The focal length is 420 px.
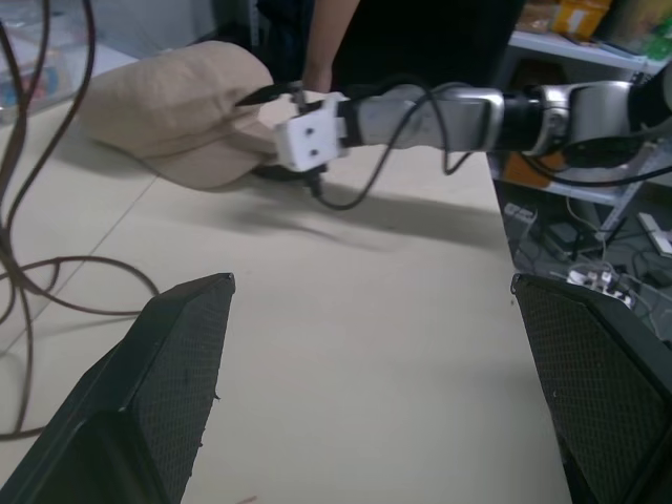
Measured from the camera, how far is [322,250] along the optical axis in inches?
15.97

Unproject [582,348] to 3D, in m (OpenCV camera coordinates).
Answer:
(0.046, 0.017, 0.076)

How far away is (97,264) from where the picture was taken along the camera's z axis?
0.358 meters

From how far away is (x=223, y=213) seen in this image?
1.422 feet

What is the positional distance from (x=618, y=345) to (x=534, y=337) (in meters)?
0.026

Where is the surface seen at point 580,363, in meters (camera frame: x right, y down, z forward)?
(0.046, 0.021, 0.077)

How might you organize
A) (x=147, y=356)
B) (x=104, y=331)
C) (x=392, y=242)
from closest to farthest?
(x=147, y=356) → (x=104, y=331) → (x=392, y=242)

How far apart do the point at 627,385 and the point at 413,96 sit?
354mm

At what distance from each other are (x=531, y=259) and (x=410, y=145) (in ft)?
3.665

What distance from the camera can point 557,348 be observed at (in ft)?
0.277

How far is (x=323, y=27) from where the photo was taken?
2.591ft

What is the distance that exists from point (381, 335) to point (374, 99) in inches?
8.63

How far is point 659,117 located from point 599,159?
5.5 centimetres

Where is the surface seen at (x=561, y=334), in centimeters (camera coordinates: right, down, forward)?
(4.5, 1.6, 8.3)

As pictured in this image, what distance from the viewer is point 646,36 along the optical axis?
1128 millimetres

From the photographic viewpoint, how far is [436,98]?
372 mm

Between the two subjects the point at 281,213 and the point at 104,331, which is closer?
the point at 104,331

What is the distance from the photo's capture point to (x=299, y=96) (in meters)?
0.412

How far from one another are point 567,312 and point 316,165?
0.331 meters

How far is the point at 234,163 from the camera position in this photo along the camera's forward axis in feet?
1.588

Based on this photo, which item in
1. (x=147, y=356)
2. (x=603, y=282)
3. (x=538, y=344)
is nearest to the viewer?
(x=147, y=356)

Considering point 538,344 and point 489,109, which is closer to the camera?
point 538,344

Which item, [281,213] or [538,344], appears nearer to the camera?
[538,344]
